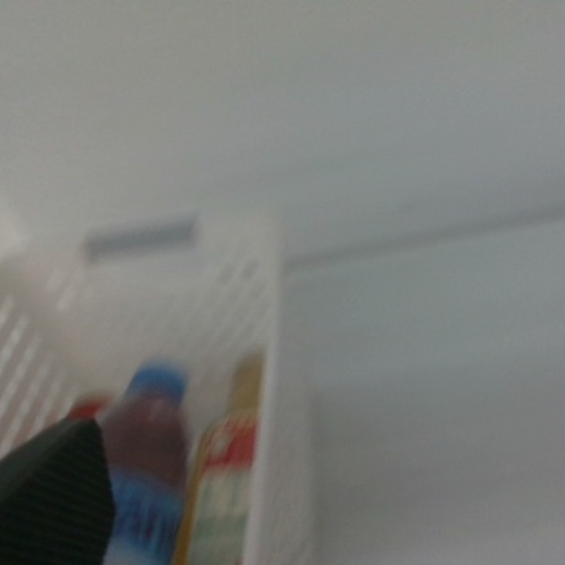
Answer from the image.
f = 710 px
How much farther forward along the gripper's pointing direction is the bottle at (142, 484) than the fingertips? 18.7cm
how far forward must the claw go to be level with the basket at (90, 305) 34.0cm
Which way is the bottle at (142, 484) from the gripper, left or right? left
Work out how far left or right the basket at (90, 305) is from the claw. left by 18.2cm
